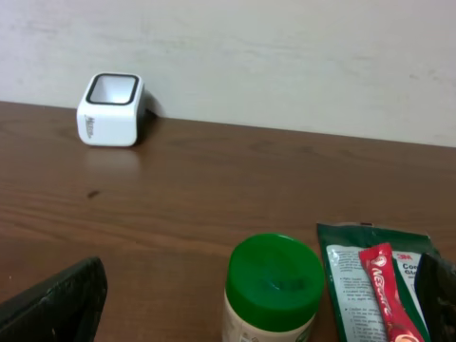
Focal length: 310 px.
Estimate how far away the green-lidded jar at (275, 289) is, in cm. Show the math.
Physical size: about 6.2 cm
Edges: (225, 286), (321, 292)
Size in pixels = sqrt((321 - 225)^2 + (292 - 286)^2) = 96 px
Distance = focal length * physical size / size in pixels = 310 * 6.2 / 96 = 20.0 cm
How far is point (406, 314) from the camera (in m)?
0.260
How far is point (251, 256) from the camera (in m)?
0.213
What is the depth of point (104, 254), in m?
0.308
